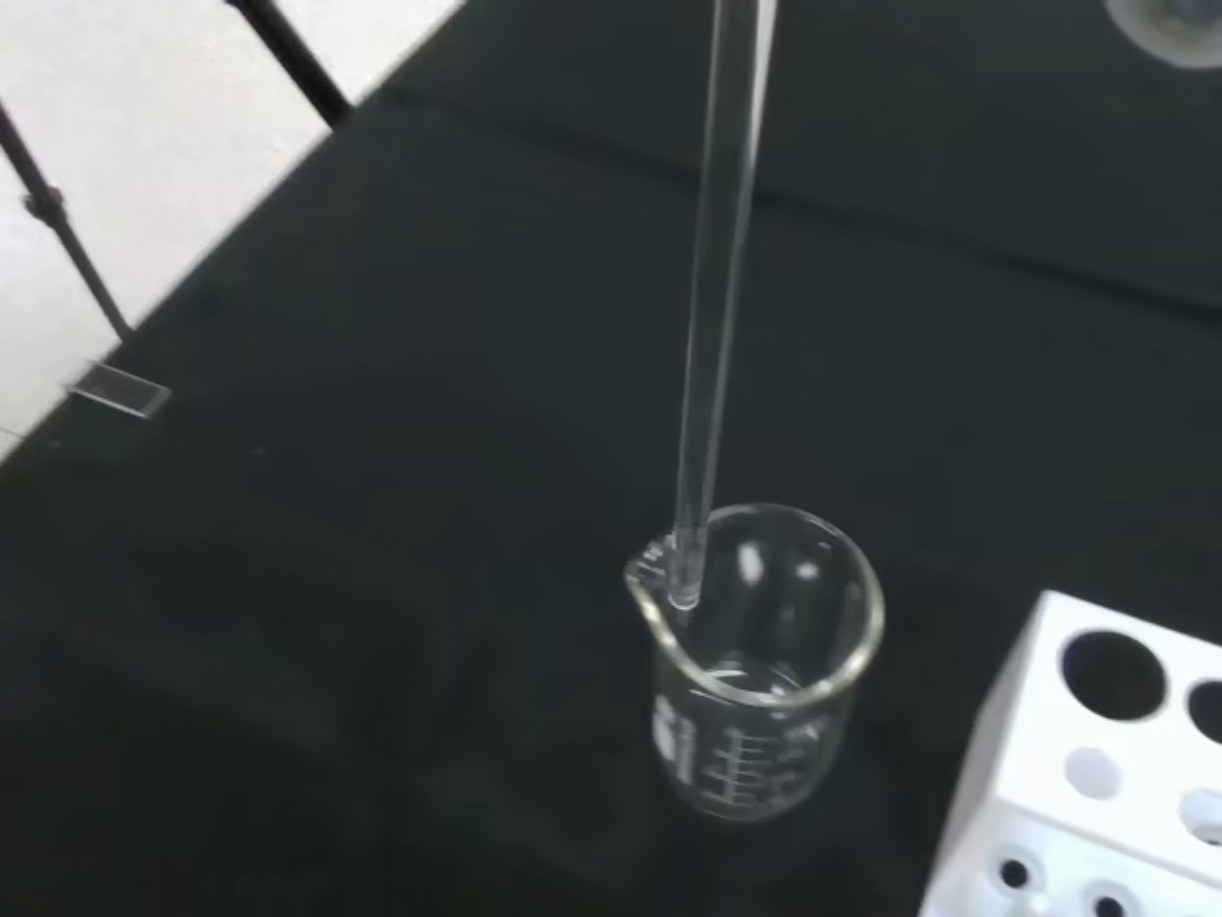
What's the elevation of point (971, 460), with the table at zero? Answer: About 0.000 metres
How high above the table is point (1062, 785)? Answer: About 0.086 metres
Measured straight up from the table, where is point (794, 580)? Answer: About 0.072 metres
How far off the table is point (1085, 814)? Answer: About 0.086 metres
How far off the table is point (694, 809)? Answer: About 0.000 metres
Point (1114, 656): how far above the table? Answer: About 0.083 metres
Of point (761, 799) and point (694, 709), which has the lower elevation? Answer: Point (761, 799)
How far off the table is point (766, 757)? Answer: About 0.056 metres
